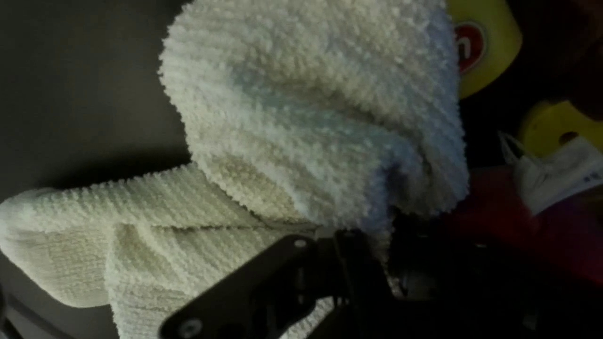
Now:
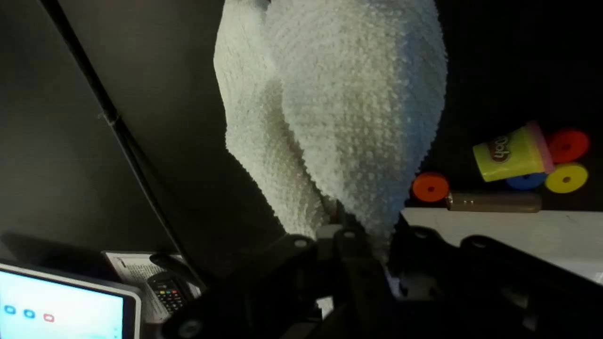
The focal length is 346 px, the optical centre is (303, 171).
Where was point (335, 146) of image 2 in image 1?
moved
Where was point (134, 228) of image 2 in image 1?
out of view
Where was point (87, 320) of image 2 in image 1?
out of view
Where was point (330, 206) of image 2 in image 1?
moved
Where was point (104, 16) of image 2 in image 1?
out of view
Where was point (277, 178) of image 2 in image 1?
moved
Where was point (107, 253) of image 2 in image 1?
out of view
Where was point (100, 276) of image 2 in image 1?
out of view
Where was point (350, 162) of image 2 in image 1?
moved
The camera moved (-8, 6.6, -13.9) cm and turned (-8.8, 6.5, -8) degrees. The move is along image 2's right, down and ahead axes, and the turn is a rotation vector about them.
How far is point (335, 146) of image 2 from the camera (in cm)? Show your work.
Same point in image 1: it moved, so can't triangulate
Estimated depth: about 13.4 cm
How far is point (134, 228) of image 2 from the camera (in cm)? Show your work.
Same point in image 1: out of view, so can't triangulate
Estimated depth: about 49.8 cm
